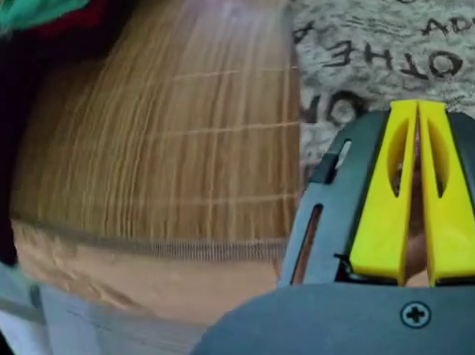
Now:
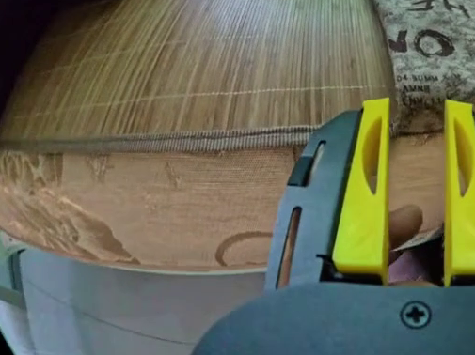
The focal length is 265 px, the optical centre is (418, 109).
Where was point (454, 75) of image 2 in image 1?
hidden
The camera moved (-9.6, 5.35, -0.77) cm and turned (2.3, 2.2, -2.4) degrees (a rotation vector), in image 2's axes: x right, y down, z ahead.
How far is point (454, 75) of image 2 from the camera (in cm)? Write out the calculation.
Same point in image 1: hidden, so can't triangulate
Depth: about 21.2 cm
